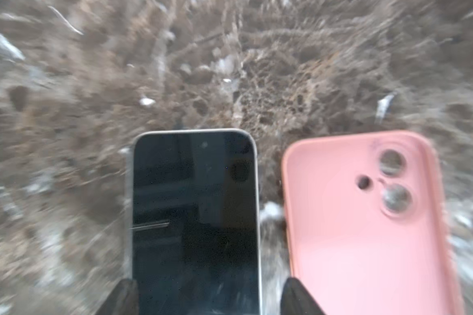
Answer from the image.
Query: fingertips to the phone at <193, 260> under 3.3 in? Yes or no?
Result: yes
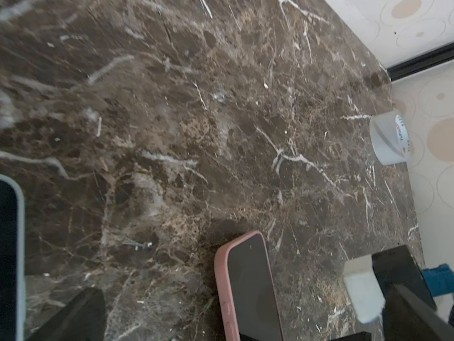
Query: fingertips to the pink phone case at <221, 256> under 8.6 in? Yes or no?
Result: yes
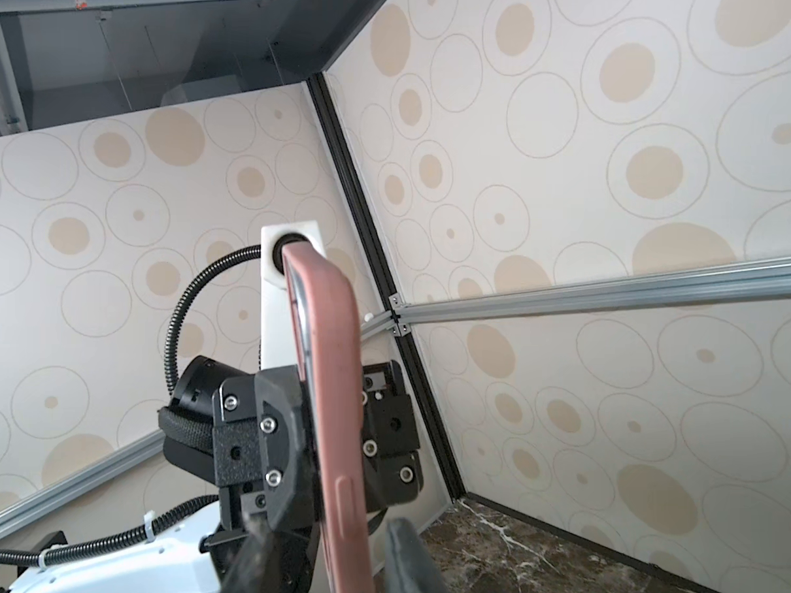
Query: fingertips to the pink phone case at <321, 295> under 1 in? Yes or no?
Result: no
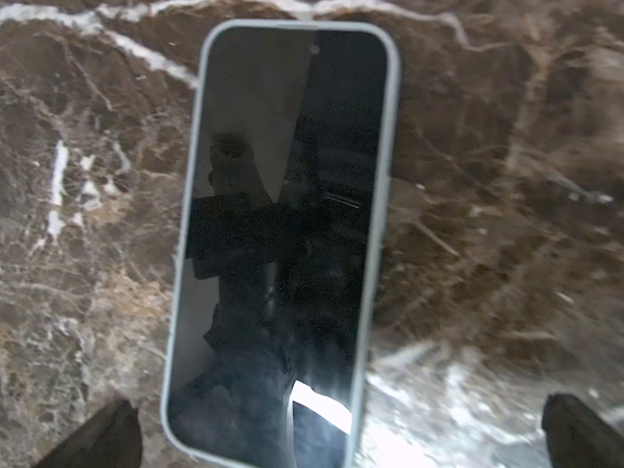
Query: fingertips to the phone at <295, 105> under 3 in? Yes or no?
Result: no
